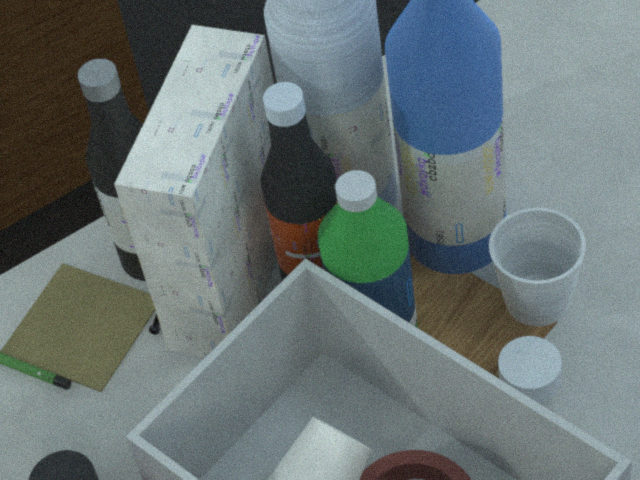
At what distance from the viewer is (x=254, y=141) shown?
4.238ft

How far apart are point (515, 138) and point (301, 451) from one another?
0.419 meters

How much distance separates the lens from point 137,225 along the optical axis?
1226 millimetres

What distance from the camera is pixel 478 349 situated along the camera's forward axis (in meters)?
1.329

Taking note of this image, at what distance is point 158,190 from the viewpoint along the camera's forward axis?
1.182 metres

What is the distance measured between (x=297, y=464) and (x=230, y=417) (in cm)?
10.5

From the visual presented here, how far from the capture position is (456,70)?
119.2 centimetres

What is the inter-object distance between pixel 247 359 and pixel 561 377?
25.6cm

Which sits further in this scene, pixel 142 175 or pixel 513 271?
pixel 513 271

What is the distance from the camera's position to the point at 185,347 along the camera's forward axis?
1.350m

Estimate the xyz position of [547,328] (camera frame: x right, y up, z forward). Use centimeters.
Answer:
(18.8, -7.3, 133.4)

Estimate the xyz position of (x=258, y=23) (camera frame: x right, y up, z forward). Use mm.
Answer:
(-112, 395, 2947)

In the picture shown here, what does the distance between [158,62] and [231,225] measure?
168.5 cm

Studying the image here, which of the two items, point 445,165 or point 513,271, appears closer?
point 445,165

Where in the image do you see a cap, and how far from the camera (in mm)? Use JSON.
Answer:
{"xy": [531, 367], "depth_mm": 1285}

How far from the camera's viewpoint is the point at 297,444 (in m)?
1.195

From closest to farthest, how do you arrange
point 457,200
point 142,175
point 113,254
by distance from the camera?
point 142,175, point 457,200, point 113,254

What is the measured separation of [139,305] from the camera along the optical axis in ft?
4.571
